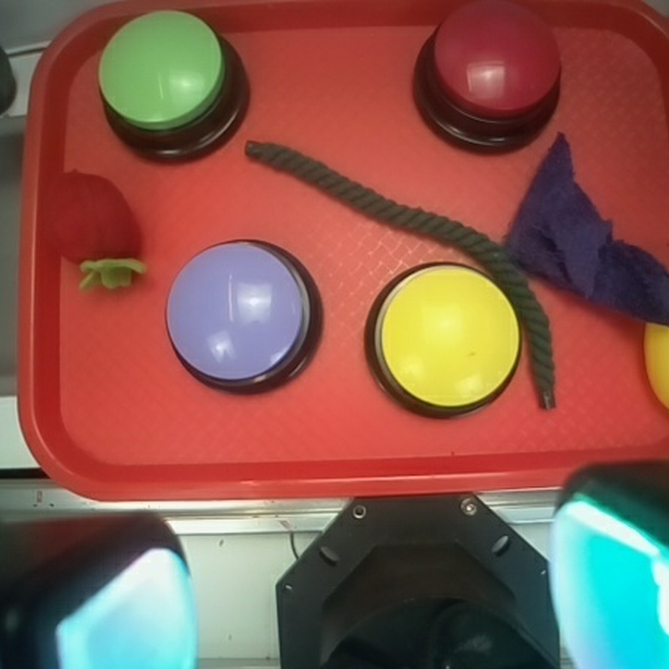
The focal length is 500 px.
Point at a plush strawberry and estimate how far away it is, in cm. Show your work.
Position in the image: (90, 225)
Opposite edges: (67, 172), (120, 288)
Apparent span = sqrt((120 - 67)^2 + (288 - 172)^2) = 128 px
Real span: about 6.8 cm
Depth = focal length * real span / apparent span = 500 * 6.8 / 128 = 26.6 cm
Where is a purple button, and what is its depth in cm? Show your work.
Position in the image: (240, 312)
Opposite edges: (166, 317), (318, 317)
Apparent span = 318 - 166 = 152 px
Real span: about 8.0 cm
Depth = focal length * real span / apparent span = 500 * 8.0 / 152 = 26.3 cm
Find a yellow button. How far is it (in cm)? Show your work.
Position in the image: (448, 338)
Opposite edges: (374, 374), (511, 306)
Apparent span = sqrt((511 - 374)^2 + (374 - 306)^2) = 153 px
Real span: about 8.0 cm
Depth = focal length * real span / apparent span = 500 * 8.0 / 153 = 26.1 cm
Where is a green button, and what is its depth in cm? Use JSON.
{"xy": [162, 75], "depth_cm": 26.5}
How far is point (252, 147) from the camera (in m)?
0.29
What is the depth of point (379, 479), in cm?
27.5
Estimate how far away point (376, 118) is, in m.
0.30
